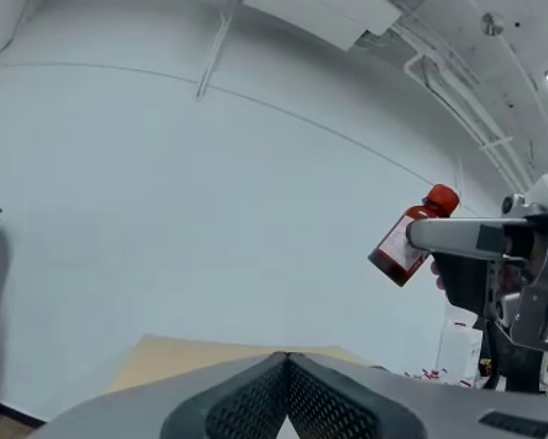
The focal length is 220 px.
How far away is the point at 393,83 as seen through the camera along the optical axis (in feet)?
6.228

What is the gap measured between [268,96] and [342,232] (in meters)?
1.007

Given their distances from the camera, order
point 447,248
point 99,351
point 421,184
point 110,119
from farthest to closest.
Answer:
1. point 421,184
2. point 110,119
3. point 99,351
4. point 447,248

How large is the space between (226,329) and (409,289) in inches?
53.65

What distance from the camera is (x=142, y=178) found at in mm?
1023

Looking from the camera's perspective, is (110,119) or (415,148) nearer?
(110,119)

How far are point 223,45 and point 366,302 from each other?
2.015 metres

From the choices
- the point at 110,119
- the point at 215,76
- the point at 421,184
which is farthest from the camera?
the point at 421,184

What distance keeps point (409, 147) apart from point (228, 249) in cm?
180.6

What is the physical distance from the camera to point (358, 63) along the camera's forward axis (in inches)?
69.75

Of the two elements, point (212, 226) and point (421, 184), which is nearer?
point (212, 226)

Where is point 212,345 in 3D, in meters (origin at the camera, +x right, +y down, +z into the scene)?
(-0.288, 0.569, 0.881)

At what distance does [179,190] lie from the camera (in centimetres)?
107.0

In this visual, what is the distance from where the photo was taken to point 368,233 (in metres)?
1.406

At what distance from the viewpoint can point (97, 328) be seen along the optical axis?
0.806 meters

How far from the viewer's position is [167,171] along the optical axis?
1.069 meters

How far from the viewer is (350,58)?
1740mm

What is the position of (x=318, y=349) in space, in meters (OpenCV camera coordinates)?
(0.237, 0.705, 1.040)

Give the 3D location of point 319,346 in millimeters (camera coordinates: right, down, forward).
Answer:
(259, 728, 1103)

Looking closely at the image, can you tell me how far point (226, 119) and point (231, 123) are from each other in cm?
3.8

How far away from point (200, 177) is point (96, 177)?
542 mm

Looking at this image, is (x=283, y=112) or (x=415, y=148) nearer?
(x=283, y=112)

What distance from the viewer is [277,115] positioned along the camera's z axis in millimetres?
1350
